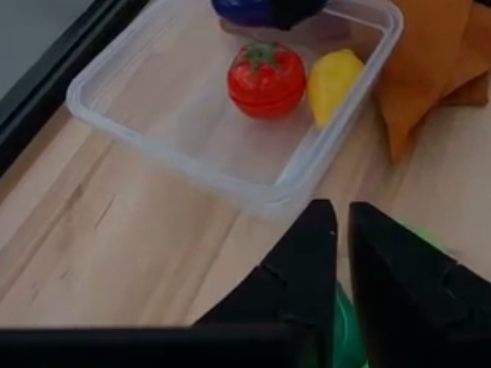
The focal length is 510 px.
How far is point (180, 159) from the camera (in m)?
0.280
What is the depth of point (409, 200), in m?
0.324
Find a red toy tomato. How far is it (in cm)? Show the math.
Location: (268, 80)
Opposite edges: (231, 64), (300, 98)
Size in pixels = √((300 − 231)² + (98 − 64)²) = 77 px
True size ≈ 5.2 cm
Distance from the camera = focal length × true size ÷ size in pixels = 510 × 5.2 ÷ 77 = 34.4 cm
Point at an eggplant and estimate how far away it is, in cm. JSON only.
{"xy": [241, 2], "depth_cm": 33.0}
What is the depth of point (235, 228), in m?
0.325
